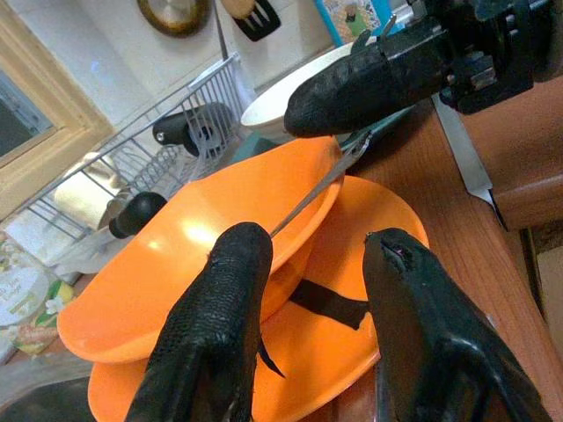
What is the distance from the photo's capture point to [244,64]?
2.498ft

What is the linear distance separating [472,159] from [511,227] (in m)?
0.05

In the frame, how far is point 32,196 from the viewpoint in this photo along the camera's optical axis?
53.8cm

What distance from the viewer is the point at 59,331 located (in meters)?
0.20

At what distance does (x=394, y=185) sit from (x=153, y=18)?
0.64 metres

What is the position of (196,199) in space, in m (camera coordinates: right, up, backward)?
(-0.075, 0.010, -0.304)

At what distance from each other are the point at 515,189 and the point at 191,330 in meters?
0.22

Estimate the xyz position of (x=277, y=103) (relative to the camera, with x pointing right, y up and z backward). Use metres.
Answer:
(-0.008, 0.131, -0.432)

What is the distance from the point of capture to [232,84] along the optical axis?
23.04 inches

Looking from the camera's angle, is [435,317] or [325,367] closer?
[435,317]

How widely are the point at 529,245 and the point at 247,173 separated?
8.57 inches

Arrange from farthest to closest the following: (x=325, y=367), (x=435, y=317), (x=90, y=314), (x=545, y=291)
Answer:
(x=545, y=291), (x=90, y=314), (x=325, y=367), (x=435, y=317)

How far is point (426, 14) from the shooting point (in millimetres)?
144

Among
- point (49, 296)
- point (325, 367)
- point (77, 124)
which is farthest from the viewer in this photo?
point (77, 124)

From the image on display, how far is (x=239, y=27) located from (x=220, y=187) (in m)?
0.53

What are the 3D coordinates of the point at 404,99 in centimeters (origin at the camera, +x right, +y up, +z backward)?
(5.0, 4.6, -14.7)

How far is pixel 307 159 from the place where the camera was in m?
0.25

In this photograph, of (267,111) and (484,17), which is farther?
(267,111)

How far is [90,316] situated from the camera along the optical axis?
0.21 meters

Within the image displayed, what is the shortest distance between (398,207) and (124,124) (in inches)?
26.76

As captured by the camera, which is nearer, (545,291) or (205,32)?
(545,291)

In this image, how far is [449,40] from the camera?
13.5cm

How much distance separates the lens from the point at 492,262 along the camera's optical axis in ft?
0.59
